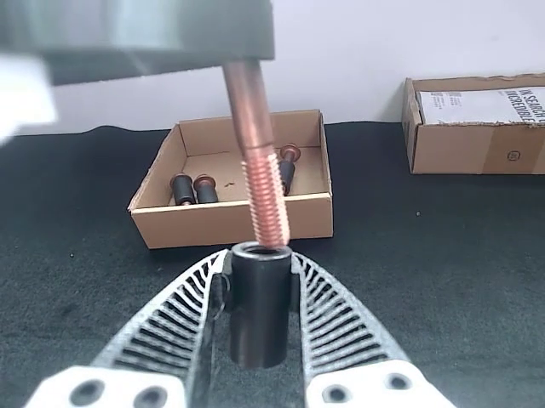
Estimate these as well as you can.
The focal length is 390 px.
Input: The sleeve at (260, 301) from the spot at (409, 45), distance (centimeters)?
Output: 35.0
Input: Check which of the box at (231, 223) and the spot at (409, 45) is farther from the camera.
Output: spot at (409, 45)
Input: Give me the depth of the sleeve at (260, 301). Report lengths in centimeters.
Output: 11.0
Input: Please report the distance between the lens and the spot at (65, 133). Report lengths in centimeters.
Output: 51.5
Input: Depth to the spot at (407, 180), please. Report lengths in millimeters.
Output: 343
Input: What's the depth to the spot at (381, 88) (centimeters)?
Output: 40.3
